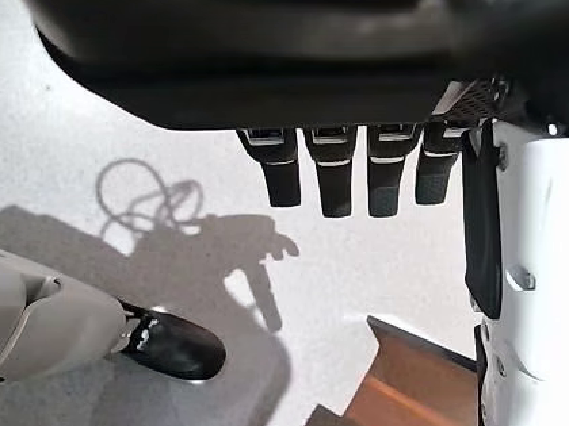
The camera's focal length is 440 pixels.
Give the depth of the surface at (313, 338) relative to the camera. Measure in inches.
22.1
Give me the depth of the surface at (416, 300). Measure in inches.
23.5
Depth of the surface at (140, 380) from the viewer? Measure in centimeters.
51.7
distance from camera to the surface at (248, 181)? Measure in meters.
0.575
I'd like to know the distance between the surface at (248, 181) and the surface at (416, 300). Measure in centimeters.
28.2
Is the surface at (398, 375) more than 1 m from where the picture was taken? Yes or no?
No.
